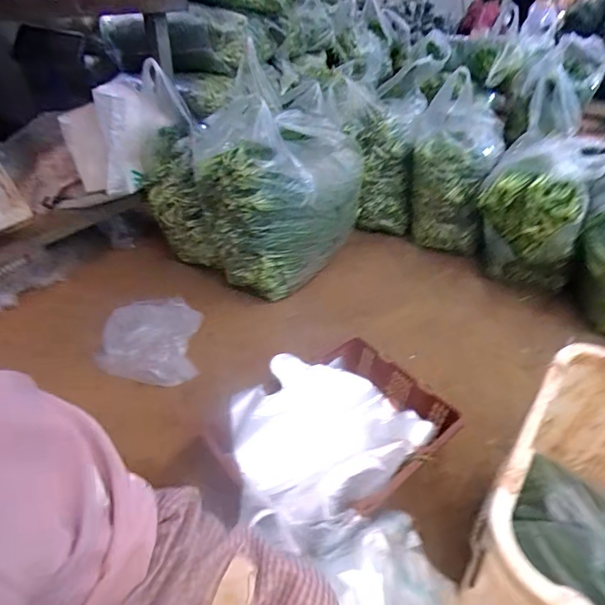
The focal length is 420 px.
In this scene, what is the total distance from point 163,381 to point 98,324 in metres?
0.333

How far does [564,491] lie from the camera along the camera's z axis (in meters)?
0.761

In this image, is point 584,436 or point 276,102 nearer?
point 584,436

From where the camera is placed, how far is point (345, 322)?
1.297 m

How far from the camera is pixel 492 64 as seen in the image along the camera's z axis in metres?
2.145

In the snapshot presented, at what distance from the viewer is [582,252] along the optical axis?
126.4cm

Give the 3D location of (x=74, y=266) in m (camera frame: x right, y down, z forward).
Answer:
(-0.786, -0.124, 1.458)

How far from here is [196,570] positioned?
0.304 m

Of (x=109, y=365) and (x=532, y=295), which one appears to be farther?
(x=532, y=295)

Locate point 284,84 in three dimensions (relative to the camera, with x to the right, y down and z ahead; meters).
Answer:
(-0.078, -0.940, 1.826)

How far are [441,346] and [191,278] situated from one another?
844mm

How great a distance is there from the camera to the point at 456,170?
4.610 ft

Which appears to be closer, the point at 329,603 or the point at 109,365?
the point at 329,603

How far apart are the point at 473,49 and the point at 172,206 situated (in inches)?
76.12

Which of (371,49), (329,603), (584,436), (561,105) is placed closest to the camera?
(329,603)

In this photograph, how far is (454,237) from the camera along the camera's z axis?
1.522 metres

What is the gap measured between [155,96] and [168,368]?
0.848 metres

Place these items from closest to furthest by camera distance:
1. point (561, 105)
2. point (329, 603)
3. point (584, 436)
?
point (329, 603)
point (584, 436)
point (561, 105)

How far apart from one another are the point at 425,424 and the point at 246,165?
783 millimetres

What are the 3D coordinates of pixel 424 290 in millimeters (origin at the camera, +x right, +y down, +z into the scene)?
(399, -39, 1382)

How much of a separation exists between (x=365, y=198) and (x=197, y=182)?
2.122ft

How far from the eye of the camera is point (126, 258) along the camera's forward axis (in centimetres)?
155.1

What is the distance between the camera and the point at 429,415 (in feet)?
3.037
